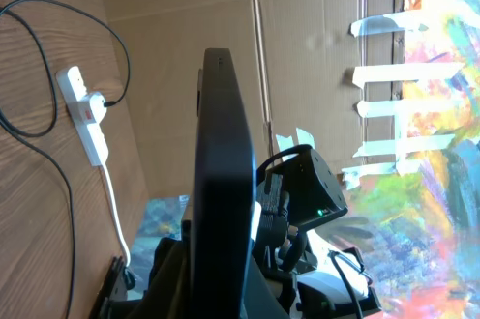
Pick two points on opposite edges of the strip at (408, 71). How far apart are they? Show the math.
True span ≈ 34.3 cm
Edge pixels: (352, 78), (462, 66)
Apparent span = √((462 - 352)² + (78 - 66)²) = 111 px
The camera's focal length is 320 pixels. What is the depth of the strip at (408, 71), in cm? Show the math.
Distance = focal length · true span / apparent span = 320 · 34.3 / 111 = 98.9 cm
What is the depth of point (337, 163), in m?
1.076
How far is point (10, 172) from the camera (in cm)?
40.6
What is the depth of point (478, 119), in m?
1.024
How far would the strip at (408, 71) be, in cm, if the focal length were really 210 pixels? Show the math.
Distance = focal length · true span / apparent span = 210 · 34.3 / 111 = 64.9 cm
